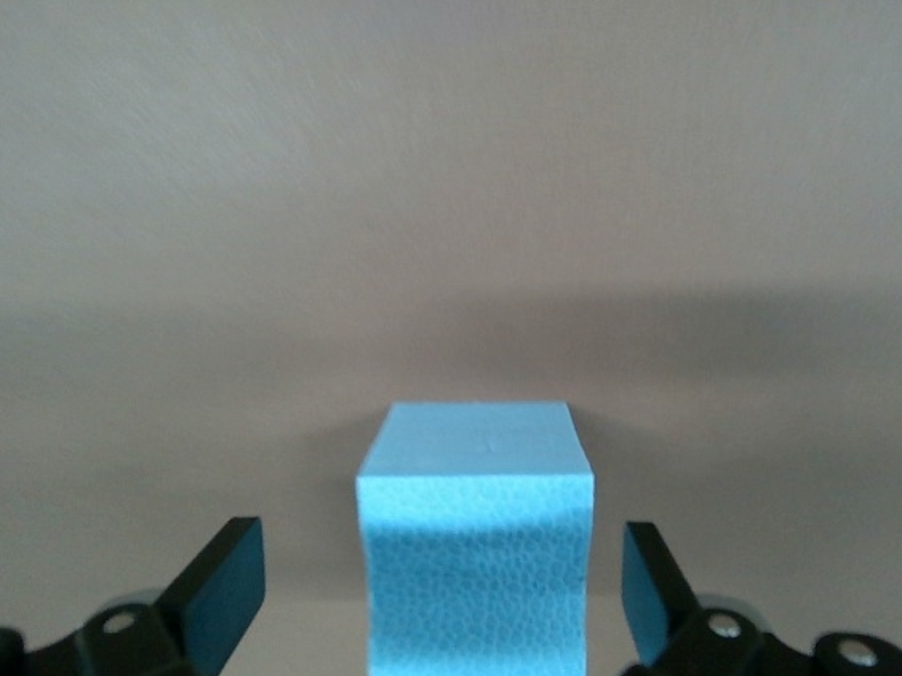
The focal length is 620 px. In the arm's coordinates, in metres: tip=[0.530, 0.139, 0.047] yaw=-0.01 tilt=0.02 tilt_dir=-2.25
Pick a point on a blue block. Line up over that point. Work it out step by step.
Blue block: at (474, 491)
Where the gripper would land: (449, 536)
Gap right in the image ≈ 0.008 m
Gap up in the image ≈ 0.018 m
Image right, in the arm's axes = (cos(yaw), sin(yaw)) = (cos(-0.01), sin(-0.01)) = (1.000, -0.010)
Image up, in the arm's axes = (-sin(yaw), cos(yaw)) = (0.010, 1.000)
Move = gap right × image right + gap up × image up = 0.008 × (1.000, -0.010) + 0.018 × (0.010, 1.000) = (0.008, 0.018) m
New position = tip + move = (0.530, 0.139) + (0.008, 0.018) = (0.538, 0.157) m
Distance to move = √(0.008² + 0.018²) = 0.01970 m
Already lined up (within 0.02 m)? 0.01970 < 0.02, so yes
